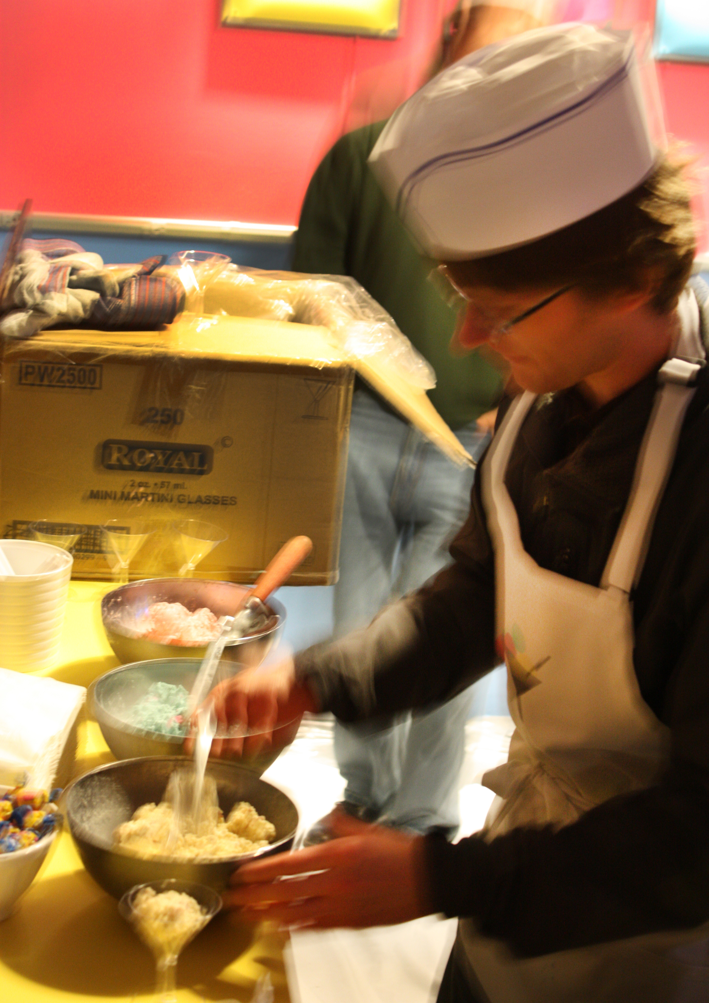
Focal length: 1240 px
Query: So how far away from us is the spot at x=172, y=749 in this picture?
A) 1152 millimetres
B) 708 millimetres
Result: A
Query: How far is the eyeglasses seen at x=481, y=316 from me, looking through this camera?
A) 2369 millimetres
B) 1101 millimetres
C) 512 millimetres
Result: B
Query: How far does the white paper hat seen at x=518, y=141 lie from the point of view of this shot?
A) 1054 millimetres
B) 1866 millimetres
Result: A
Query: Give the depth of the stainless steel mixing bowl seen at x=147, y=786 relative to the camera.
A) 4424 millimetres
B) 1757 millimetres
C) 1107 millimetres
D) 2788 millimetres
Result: C
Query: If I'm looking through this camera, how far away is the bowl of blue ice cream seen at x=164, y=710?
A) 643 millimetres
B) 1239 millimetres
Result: B
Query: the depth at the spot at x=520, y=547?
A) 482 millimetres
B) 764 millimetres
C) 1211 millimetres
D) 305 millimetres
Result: C
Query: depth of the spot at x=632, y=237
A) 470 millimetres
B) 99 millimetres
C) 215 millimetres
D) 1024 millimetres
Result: D
